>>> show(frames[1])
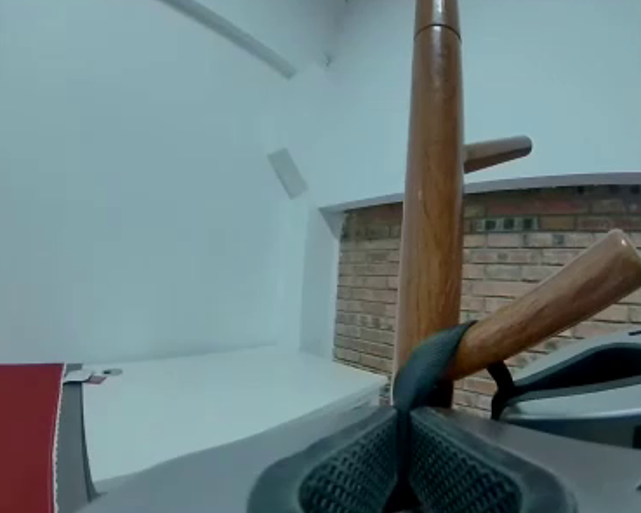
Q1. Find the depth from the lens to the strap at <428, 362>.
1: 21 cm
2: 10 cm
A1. 2: 10 cm

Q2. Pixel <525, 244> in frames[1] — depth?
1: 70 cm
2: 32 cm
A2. 1: 70 cm

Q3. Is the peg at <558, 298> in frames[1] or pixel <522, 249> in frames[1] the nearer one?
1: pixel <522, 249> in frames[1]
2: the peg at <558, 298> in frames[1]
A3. 2: the peg at <558, 298> in frames[1]

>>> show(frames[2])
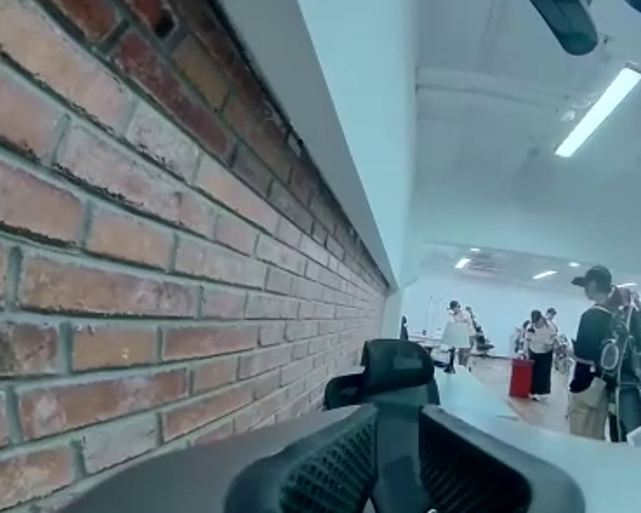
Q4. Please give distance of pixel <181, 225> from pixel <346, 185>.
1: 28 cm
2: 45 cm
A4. 2: 45 cm

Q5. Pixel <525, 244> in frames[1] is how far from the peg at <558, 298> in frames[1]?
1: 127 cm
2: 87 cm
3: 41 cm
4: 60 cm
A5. 2: 87 cm

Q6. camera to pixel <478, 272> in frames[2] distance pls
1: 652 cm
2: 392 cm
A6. 2: 392 cm

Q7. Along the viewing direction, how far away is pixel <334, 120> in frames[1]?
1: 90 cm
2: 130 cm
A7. 2: 130 cm

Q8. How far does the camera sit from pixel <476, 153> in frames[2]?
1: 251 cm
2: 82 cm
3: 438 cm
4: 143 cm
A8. 1: 251 cm

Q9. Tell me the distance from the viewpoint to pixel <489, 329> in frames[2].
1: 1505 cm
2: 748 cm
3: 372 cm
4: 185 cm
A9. 3: 372 cm

